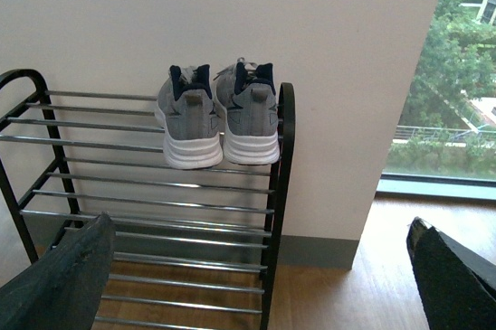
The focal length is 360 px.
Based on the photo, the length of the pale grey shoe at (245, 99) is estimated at 14.3 cm.
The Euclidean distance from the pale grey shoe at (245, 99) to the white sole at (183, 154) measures 11.4 cm.
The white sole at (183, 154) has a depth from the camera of 49.9 cm.
